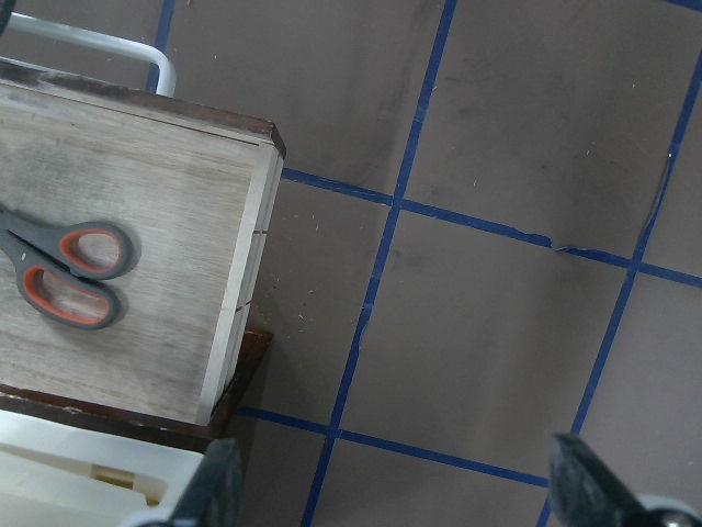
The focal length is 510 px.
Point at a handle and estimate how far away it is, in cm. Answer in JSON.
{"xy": [71, 301], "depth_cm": 36.5}
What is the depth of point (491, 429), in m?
0.52
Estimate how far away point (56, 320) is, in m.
0.36
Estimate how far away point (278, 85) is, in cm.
46.3
